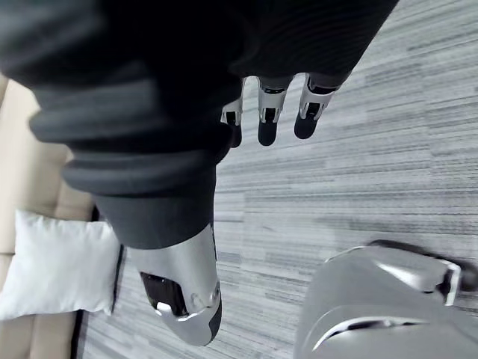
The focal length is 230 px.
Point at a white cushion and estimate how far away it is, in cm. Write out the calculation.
Pixel: (62, 271)
Edges: (54, 312), (66, 220)
Size in the image = √((66 - 54)² + (312 - 220)²) = 93 px
Actual size ≈ 34.5 cm
Distance = focal length · actual size / size in the image = 230 · 34.5 / 93 = 85.3 cm
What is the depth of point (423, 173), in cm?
49.6
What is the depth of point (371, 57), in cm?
59.9
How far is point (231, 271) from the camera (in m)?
0.703
